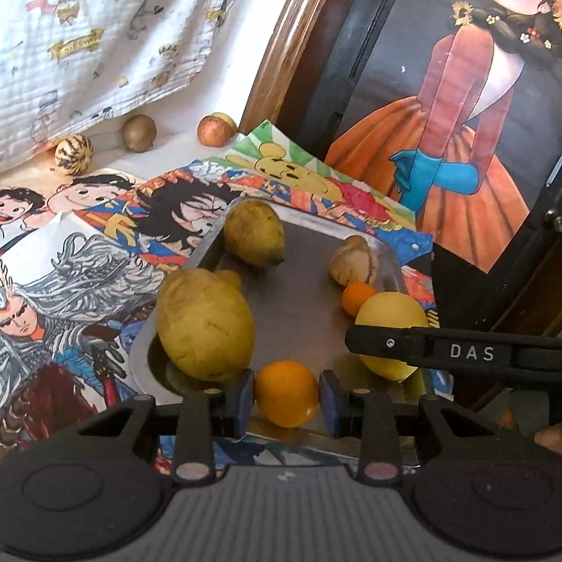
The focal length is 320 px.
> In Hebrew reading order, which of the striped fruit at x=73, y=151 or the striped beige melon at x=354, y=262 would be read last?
the striped fruit
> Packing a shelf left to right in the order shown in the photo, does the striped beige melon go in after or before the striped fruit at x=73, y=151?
after
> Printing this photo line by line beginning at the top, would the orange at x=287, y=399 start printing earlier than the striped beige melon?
no
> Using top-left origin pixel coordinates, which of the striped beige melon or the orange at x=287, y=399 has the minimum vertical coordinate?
the striped beige melon
